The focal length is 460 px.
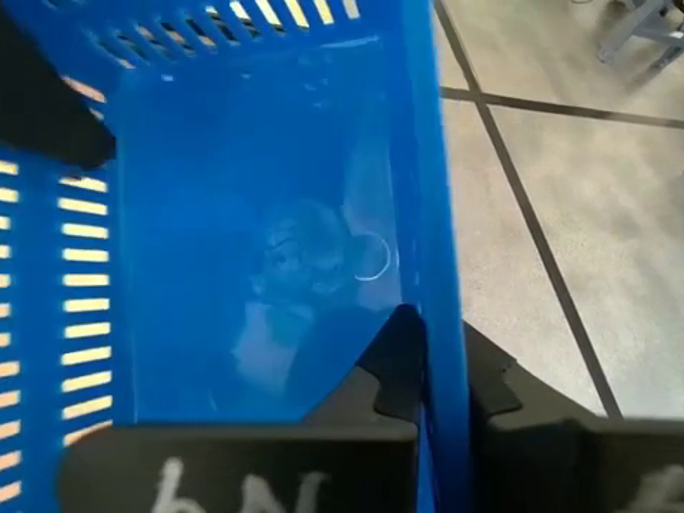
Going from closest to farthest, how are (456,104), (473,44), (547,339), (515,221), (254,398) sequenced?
(254,398)
(547,339)
(515,221)
(456,104)
(473,44)

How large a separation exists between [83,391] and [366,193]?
0.306ft

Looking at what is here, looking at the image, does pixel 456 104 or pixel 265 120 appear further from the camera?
pixel 456 104

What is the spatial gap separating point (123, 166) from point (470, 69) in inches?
96.75

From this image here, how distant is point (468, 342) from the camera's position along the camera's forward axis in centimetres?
8.3

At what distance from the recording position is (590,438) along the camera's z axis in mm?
34

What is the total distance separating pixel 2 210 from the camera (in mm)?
117

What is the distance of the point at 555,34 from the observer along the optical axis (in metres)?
2.809

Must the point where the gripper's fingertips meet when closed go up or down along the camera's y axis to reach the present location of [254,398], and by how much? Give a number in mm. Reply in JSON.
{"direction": "down", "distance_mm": 20}

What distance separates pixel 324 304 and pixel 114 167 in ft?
0.259

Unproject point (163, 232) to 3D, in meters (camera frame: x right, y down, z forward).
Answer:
(-0.053, -0.007, 0.139)

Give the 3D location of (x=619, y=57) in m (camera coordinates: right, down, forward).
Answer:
(1.868, -1.339, 2.972)

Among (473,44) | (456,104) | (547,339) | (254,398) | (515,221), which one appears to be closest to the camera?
(254,398)

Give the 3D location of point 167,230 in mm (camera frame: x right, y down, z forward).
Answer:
(-51, -8, 139)

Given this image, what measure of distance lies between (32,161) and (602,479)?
14.3 cm

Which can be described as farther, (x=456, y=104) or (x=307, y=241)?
(x=456, y=104)

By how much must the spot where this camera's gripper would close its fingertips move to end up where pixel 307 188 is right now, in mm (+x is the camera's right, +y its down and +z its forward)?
(-26, -37, 23)

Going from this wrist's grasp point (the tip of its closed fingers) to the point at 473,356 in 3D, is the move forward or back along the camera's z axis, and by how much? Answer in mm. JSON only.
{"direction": "back", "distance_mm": 30}

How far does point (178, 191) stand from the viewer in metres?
0.139

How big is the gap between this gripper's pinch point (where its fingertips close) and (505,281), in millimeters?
1697

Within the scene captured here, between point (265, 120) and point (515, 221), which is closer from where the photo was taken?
point (265, 120)

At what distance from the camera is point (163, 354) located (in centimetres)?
13.4

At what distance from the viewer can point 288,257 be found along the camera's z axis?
12.9cm

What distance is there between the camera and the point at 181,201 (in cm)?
13.9

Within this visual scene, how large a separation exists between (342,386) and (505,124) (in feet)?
7.668

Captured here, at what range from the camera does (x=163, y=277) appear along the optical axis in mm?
137
